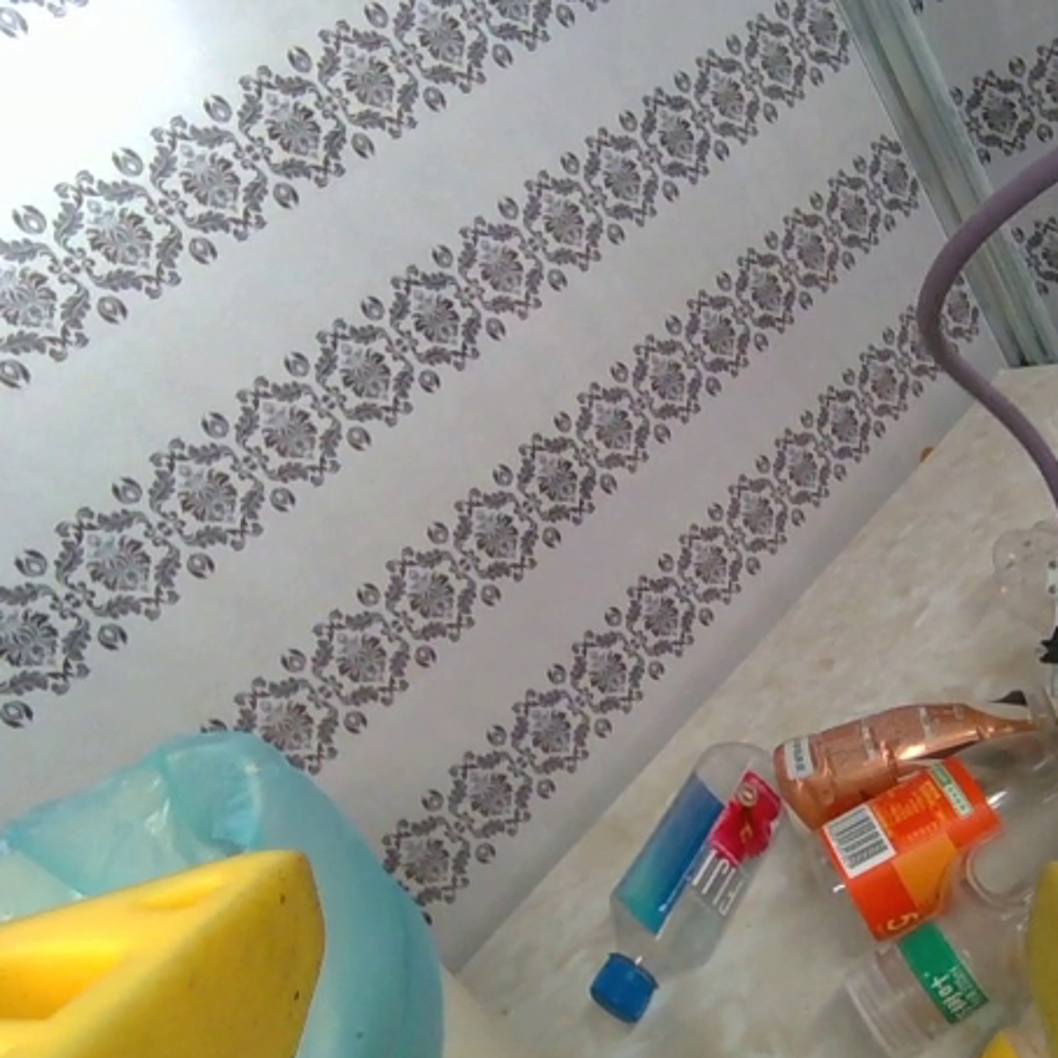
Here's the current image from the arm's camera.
Input: If I flick the copper bottle located at (830,771) sideways toward whichever left-or-right border of the image is farthest, does it go right or left?
Output: Left.
Input: Is there more horizontal room between the copper bottle located at (830,771) and the left edge of the photo than between it and the right edge?
Output: Yes.
